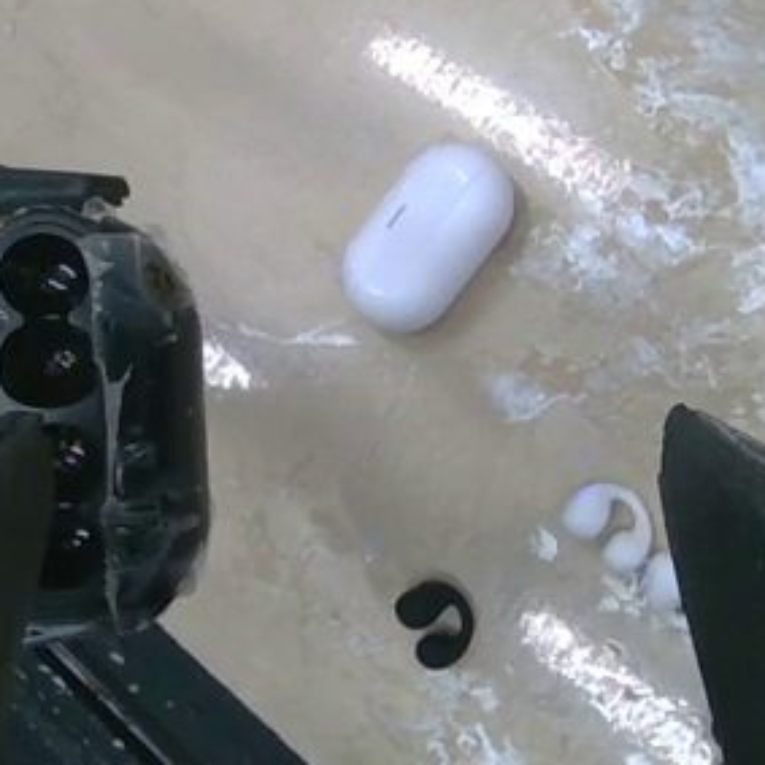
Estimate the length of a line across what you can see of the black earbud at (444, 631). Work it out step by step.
Actual size ≈ 2.6 cm
Endpoints: (421, 586), (459, 661)
Apparent size = √((459 - 421)² + (661 - 586)²) = 84 px
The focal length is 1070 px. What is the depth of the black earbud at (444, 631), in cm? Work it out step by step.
Distance from the camera = focal length × actual size / apparent size = 1070 × 2.6 / 84 = 33.1 cm
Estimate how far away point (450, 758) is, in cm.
33.6
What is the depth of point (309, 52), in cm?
38.7
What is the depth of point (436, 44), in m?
0.37
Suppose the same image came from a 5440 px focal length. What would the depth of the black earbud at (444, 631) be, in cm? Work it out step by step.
Distance from the camera = focal length × actual size / apparent size = 5440 × 2.6 / 84 = 168.4 cm
